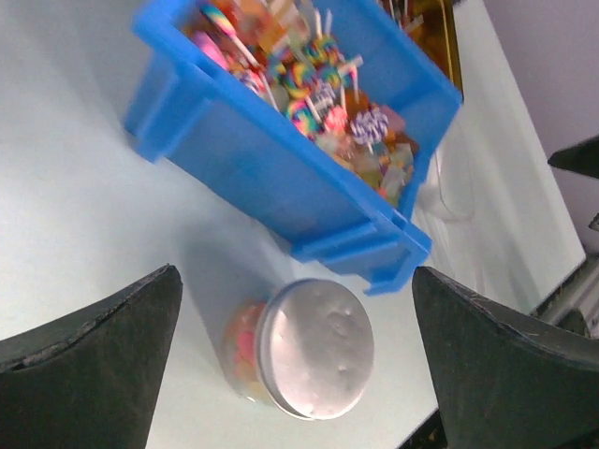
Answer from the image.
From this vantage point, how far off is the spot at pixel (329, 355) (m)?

Roughly 0.245 m from the viewpoint.

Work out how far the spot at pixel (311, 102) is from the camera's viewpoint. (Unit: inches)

Its depth is about 11.7 in.

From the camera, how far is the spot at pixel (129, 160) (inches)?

Roughly 10.7 in.

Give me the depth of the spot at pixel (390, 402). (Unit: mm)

Maybe 348 mm.

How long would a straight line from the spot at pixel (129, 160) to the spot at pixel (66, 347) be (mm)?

About 217 mm, straight-line.

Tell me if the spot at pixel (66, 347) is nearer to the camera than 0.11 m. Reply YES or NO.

YES

